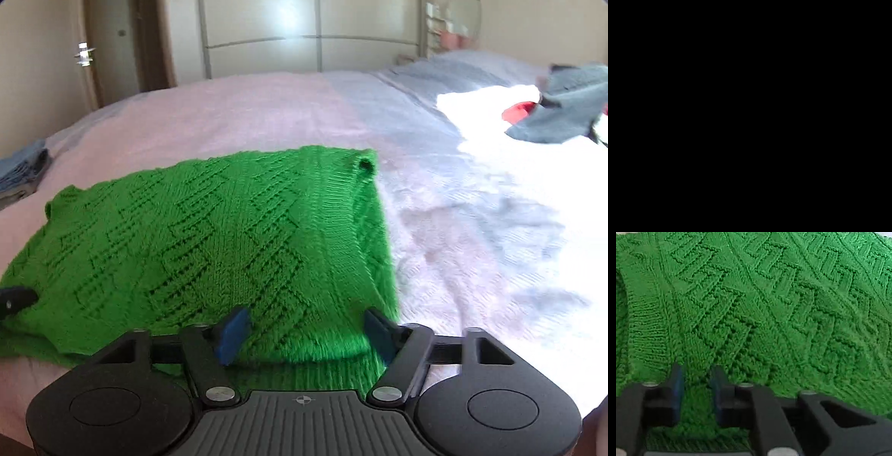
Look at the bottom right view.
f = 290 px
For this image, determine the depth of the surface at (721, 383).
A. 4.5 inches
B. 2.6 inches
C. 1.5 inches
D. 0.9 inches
A
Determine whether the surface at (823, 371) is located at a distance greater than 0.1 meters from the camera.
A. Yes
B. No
A
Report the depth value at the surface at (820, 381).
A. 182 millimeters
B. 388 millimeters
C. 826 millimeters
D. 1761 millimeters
A
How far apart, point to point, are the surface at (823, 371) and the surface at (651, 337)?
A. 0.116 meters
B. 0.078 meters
A
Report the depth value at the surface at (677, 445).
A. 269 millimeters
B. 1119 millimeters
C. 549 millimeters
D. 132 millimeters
D
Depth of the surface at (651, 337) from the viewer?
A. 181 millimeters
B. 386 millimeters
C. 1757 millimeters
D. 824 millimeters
A
